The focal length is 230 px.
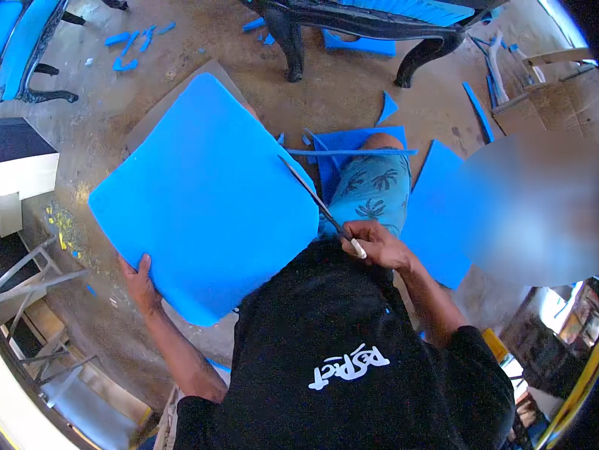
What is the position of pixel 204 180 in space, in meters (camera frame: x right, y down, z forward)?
(-0.167, -0.079, 0.375)

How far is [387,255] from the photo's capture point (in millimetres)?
336

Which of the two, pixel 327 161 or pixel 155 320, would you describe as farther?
pixel 327 161

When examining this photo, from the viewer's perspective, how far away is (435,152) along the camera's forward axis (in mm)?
644

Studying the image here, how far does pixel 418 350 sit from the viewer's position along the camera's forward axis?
0.349 meters

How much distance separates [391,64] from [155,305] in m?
0.923

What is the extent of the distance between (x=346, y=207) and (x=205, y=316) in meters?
0.360

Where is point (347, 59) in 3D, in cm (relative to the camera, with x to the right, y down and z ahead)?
(16.7, -52.0, 58.3)

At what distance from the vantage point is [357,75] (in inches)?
23.39

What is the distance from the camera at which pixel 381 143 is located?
59.0 cm

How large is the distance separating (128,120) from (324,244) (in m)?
0.818

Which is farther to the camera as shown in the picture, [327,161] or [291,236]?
[327,161]

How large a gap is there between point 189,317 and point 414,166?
74.8 centimetres

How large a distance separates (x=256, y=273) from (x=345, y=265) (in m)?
0.155

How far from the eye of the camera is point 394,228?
1.540 ft

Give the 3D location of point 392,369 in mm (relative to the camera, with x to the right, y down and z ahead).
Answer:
(182, 273, 349)

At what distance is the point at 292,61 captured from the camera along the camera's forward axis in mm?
589

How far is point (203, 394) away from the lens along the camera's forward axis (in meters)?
0.315

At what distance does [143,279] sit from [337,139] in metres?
0.607

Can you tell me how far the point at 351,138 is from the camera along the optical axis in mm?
625
